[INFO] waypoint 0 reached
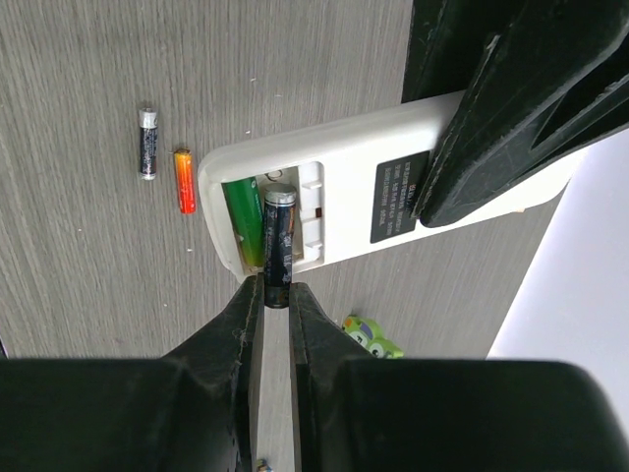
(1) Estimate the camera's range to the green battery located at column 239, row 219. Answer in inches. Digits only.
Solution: 5
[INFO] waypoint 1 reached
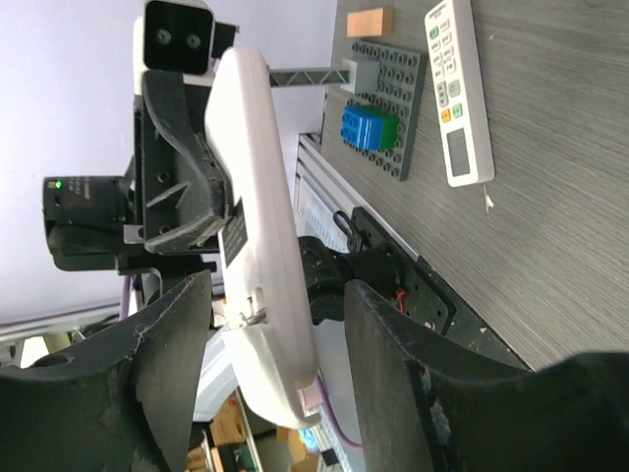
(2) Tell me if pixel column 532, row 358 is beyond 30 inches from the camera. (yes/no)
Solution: no
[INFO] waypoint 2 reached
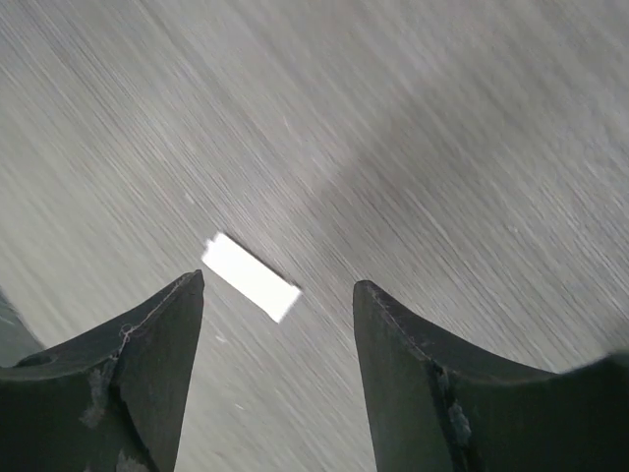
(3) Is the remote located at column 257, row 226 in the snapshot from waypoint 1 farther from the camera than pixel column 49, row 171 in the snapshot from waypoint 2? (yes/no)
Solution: no
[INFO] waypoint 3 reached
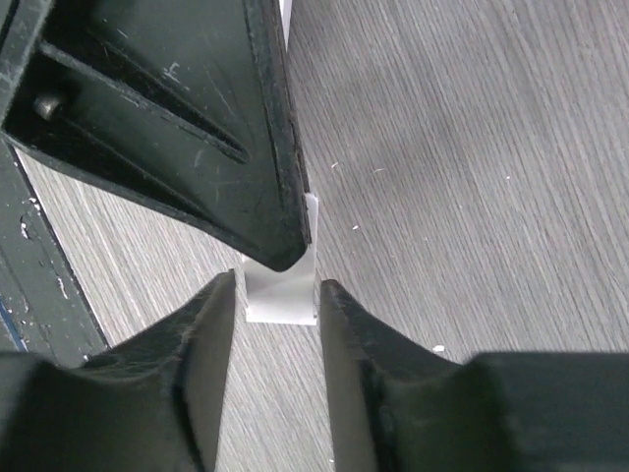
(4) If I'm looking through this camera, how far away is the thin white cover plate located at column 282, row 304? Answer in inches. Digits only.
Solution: 6
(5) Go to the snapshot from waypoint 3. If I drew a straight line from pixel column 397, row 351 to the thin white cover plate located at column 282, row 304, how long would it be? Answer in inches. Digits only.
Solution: 3
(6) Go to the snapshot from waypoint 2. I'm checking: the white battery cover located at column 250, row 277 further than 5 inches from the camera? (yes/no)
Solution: yes
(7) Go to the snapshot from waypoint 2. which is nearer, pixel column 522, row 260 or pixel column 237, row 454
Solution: pixel column 522, row 260
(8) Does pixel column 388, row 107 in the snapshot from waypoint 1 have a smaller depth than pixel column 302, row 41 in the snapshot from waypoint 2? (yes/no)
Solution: no
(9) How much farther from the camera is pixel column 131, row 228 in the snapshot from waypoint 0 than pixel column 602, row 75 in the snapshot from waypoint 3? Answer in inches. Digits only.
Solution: 3
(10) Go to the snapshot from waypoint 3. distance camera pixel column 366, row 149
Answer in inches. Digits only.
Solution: 9
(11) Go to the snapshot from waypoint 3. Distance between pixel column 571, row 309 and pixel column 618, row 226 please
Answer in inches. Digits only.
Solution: 2
